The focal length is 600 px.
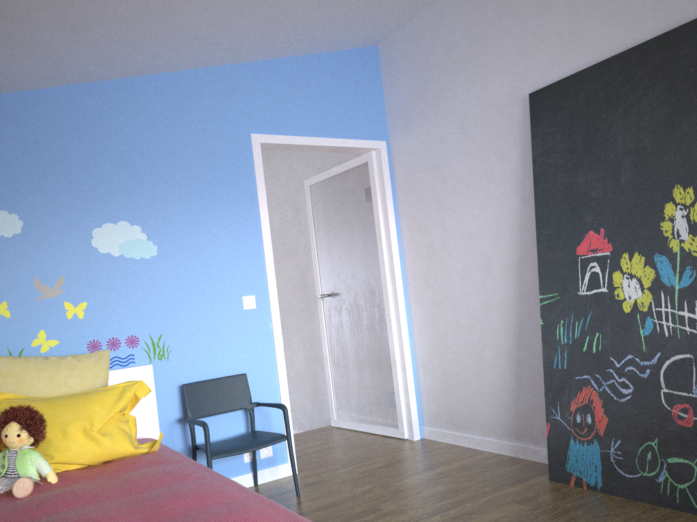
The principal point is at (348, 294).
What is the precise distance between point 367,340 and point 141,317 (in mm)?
1786

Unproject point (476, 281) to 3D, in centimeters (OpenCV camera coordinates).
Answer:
(78, -8, 370)

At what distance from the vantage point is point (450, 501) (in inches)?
115

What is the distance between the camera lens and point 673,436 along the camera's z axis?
2.53 metres

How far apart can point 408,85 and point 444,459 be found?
2463 mm

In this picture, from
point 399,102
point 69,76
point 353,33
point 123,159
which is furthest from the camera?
point 399,102

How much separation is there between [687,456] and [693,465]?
4 centimetres

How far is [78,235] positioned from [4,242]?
0.34 m

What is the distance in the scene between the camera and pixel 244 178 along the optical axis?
370cm

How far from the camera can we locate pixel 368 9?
3.51 metres

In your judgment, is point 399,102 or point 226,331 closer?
point 226,331

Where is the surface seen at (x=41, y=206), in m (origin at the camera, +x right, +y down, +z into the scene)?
(-1.57, -0.45, 3.09)

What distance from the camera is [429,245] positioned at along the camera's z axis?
4040 mm

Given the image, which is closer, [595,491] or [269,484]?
[595,491]

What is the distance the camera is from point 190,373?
135 inches

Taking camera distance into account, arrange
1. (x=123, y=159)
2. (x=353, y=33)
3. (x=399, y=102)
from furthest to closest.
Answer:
1. (x=399, y=102)
2. (x=353, y=33)
3. (x=123, y=159)

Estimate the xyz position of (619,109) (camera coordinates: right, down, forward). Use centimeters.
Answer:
(124, -85, 275)

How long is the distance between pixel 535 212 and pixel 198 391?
2079 millimetres

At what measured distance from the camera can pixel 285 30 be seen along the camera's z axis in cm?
342

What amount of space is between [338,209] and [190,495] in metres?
3.10

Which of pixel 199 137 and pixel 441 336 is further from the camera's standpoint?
pixel 441 336

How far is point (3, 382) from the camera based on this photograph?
8.73 feet

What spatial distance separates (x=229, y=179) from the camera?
11.9 ft
